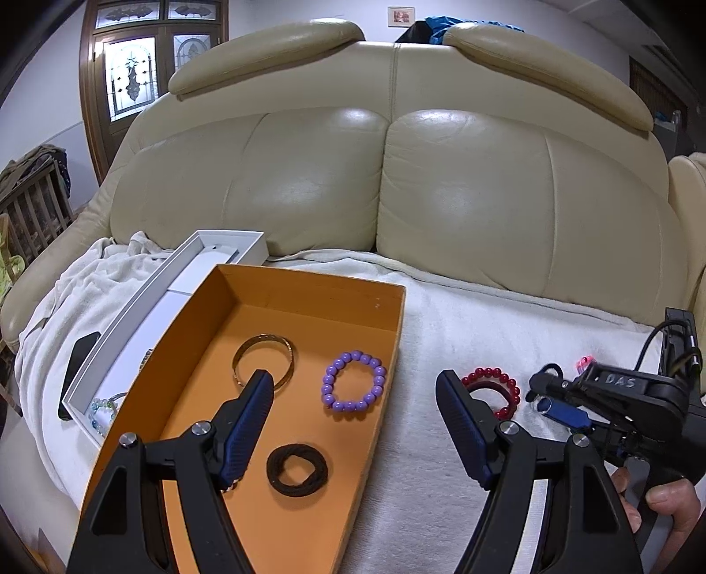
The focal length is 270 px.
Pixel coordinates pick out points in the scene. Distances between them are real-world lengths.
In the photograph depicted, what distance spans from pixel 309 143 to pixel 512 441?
44.4 centimetres

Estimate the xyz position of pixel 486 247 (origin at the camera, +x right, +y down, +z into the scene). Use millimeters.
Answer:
(172, -71, 315)

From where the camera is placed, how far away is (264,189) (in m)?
0.379

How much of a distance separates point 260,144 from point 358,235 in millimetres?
238

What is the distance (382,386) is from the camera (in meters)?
0.218

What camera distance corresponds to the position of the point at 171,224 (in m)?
0.422

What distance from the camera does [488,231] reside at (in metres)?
0.310

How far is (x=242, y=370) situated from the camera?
23.8 cm

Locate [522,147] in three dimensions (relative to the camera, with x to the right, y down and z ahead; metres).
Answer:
(0.239, -0.220, 0.282)

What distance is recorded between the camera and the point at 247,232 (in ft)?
1.182

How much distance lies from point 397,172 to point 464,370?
0.919ft

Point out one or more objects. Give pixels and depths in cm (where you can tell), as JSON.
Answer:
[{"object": "gold bangle", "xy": [290, 349]}, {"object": "white towel", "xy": [441, 442], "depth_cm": 18.7}, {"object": "blue-green bracelet", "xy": [102, 411]}, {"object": "orange box", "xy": [309, 287], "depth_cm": 25.1}, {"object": "black phone", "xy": [77, 367]}, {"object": "purple bead bracelet", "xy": [353, 382]}]

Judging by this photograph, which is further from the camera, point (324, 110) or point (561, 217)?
point (324, 110)

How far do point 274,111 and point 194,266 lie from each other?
34.6 centimetres

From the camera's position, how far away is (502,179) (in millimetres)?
294

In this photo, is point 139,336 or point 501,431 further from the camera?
point 139,336

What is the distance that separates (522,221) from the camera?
0.950ft

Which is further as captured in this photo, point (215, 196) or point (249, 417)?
point (215, 196)
